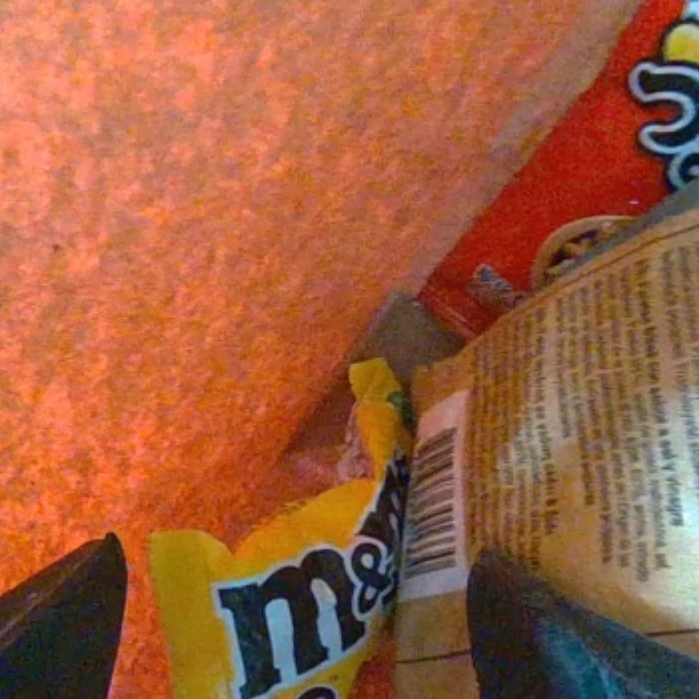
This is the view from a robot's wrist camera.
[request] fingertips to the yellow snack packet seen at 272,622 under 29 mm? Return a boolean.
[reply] true
